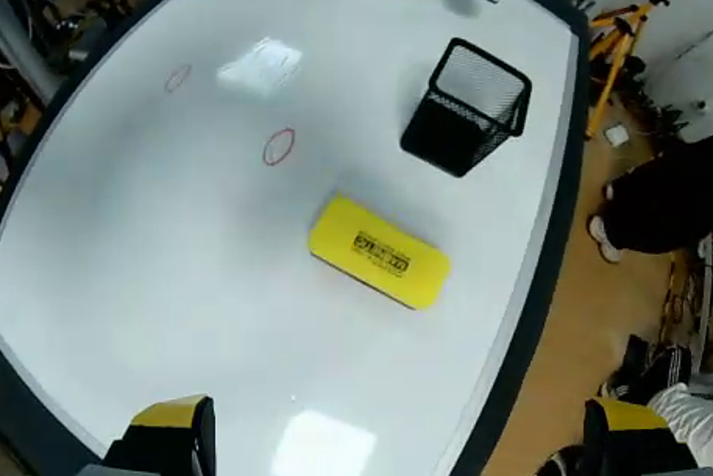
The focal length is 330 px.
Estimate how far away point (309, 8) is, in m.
0.307
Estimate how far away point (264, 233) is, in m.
0.256
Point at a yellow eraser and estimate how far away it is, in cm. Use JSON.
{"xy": [362, 245], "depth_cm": 25.0}
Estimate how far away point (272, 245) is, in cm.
25.6
